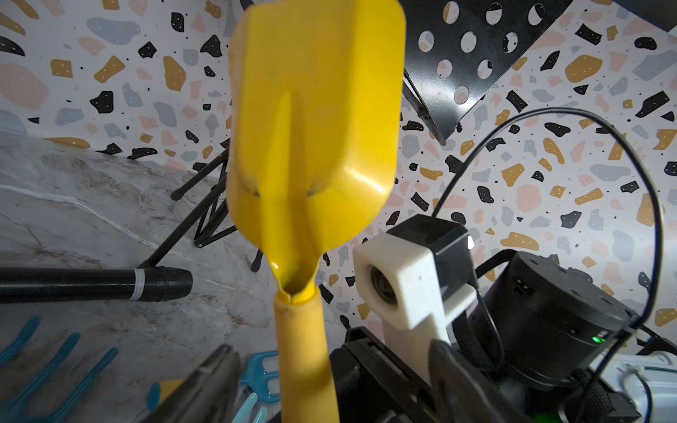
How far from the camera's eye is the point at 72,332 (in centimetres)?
24.8

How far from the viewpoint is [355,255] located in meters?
0.11

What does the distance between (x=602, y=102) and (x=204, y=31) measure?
85.2 centimetres

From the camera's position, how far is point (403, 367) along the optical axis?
13.3 cm

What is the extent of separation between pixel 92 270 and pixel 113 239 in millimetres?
90

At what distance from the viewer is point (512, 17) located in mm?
330

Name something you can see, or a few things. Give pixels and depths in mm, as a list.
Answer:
- black microphone [92,284]: 264 mm

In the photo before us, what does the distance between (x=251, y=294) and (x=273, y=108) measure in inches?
17.79

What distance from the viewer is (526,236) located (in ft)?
1.91

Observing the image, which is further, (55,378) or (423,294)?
(55,378)

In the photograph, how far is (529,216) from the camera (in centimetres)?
58.1

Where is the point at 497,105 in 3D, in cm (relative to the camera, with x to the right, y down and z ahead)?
(41.7, -27.4, 60.5)

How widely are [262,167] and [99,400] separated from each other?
12.38 inches

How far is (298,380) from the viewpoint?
8.1 centimetres

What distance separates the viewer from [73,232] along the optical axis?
31.4cm

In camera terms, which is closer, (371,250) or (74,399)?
(371,250)

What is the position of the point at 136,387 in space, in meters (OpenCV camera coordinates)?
(-0.214, 0.169, 0.254)

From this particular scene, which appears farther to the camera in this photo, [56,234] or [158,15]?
[158,15]
